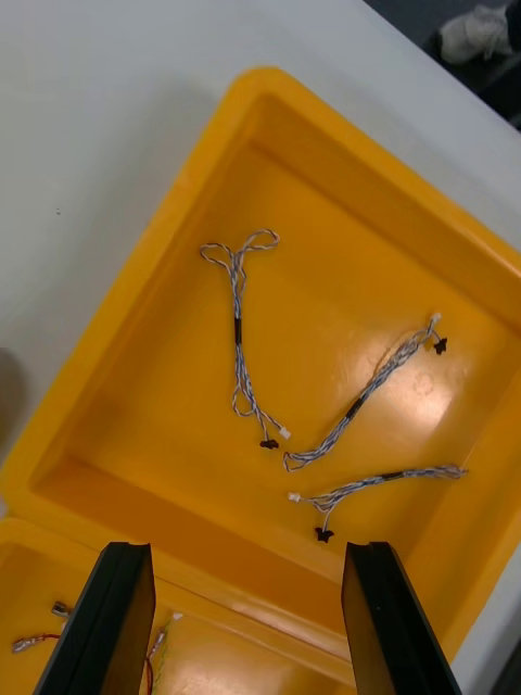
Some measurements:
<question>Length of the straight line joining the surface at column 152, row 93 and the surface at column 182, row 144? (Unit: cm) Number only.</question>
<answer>4.0</answer>
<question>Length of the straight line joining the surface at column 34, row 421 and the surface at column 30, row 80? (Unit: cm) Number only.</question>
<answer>22.7</answer>
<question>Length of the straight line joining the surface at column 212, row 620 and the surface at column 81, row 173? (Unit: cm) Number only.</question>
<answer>31.4</answer>
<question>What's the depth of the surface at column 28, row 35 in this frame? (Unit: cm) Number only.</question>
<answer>28.3</answer>
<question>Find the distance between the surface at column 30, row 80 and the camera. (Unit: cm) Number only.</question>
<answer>28.6</answer>
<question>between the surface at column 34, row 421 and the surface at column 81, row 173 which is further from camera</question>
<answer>surface at column 81, row 173</answer>
